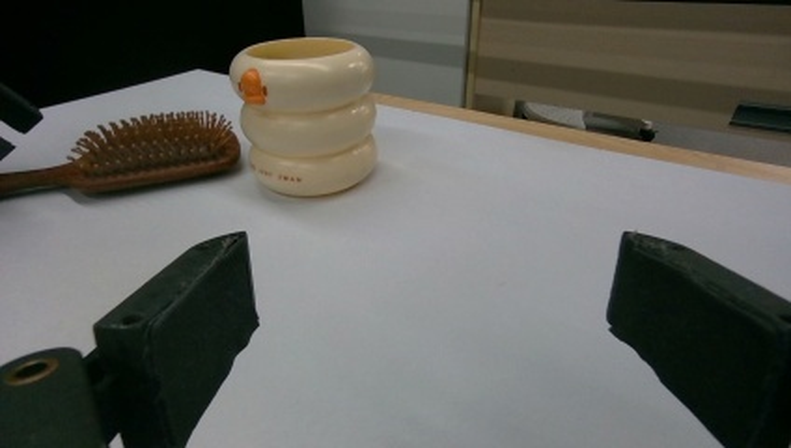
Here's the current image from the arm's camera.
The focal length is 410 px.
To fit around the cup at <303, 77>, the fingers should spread 0.097m.
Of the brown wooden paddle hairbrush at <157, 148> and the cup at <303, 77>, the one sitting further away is the brown wooden paddle hairbrush.
